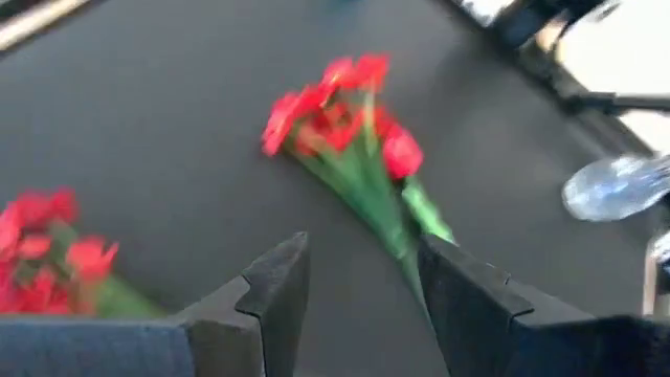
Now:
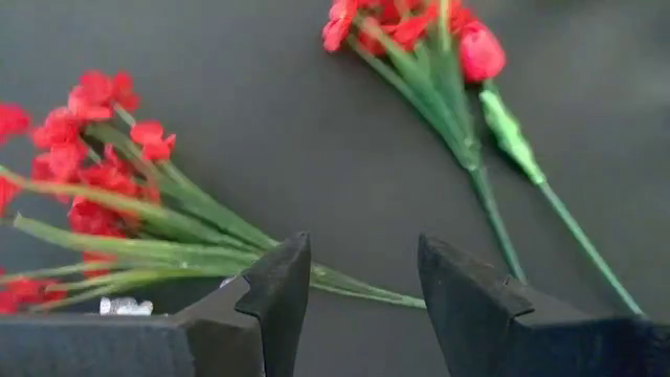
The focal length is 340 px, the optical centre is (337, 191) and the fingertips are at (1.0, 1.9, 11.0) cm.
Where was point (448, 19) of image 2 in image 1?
[373, 126]
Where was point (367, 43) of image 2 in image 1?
[302, 148]
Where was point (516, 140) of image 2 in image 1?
[437, 225]
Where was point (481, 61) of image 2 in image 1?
[402, 160]
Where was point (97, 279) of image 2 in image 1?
out of view
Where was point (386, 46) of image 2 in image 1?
[319, 150]
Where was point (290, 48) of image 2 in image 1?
[231, 153]
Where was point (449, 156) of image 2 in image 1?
[380, 244]
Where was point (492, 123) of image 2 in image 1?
[415, 212]
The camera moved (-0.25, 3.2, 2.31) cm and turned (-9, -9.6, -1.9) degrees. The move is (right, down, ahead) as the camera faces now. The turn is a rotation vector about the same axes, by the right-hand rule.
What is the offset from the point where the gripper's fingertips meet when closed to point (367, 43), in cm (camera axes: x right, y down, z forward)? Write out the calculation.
In image 1: (302, 148)
Lens distortion: small
Corrected for the turn = (302, 148) rotated by (9, 9.6, 1.9) degrees = (361, 92)
Parallax in y = 92 − 43 = 49 px
Pixels from centre = 92 − 191 = -99 px
Depth = (focal length × move down − pixels from centre × move ahead) / parallax = (340 × 3.2 − (-99) × 2.31) / 49 = (1088 − (-228.69)) / 49 = 1316.69 / 49 = 26.9 cm
Right of the camera = (x − centre x) × depth / focal length = (367 − 337) × 26.9 / 340 = 2.4 cm
Down from the camera = (y − centre y) × depth / focal length = (43 − 191) × 26.9 / 340 = -11.7 cm
Offset = (right, down, depth) − fingertips = (2.4, -11.7, 26.9) − (1.0, 1.9, 11.0) = (1.4, -13.6, 15.9) cm
Is that point where the fingertips would close? no
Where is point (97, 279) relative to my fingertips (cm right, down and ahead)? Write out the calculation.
In image 1: out of view, so can't triangulate
Depth by eye ≈ 18.7 cm
Right of the camera = (x − centre x) × depth / focal length = (97 − 337) × 18.7 / 340 = -13.2 cm
Down from the camera = (y − centre y) × depth / focal length = (279 − 191) × 18.7 / 340 = 4.8 cm
Offset = (right, down, depth) − fingertips = (-13.2, 4.8, 18.7) − (1.0, 1.9, 11.0) = (-14.2, 2.9, 7.7) cm
Is that point where the fingertips would close? no
